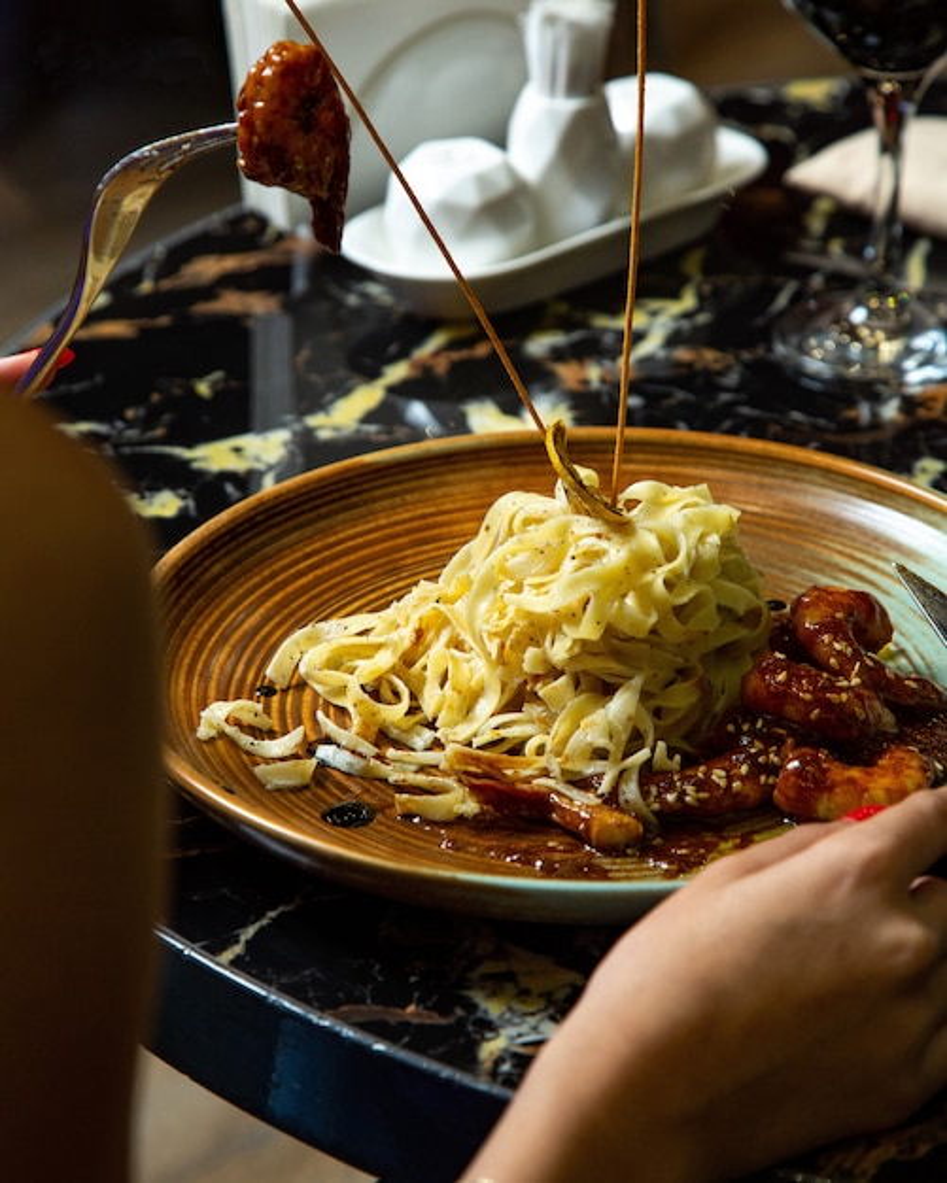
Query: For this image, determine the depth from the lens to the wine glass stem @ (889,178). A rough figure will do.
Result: 108 cm
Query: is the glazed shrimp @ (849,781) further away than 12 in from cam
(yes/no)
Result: Yes
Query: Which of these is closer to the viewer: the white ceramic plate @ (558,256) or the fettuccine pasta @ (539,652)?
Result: The fettuccine pasta
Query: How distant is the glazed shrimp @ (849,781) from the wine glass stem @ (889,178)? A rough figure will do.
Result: 45 cm
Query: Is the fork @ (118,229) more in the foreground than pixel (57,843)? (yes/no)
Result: No
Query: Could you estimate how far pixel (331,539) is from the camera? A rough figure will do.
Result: 84 cm
